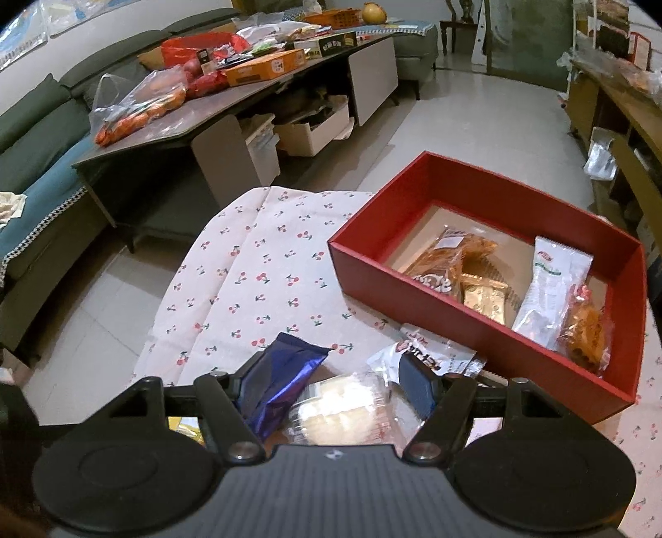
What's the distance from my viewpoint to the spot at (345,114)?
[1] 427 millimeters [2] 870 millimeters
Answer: [2]
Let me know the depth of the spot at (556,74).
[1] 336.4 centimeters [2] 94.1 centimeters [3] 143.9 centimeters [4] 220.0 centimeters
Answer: [3]
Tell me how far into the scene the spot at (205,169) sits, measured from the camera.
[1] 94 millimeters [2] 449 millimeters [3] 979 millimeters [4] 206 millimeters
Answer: [2]
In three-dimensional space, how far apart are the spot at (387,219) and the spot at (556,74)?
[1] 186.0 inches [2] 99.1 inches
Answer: [2]
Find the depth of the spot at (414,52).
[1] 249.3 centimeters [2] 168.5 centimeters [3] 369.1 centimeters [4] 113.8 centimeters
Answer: [4]
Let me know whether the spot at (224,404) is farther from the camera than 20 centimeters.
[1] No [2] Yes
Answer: [1]
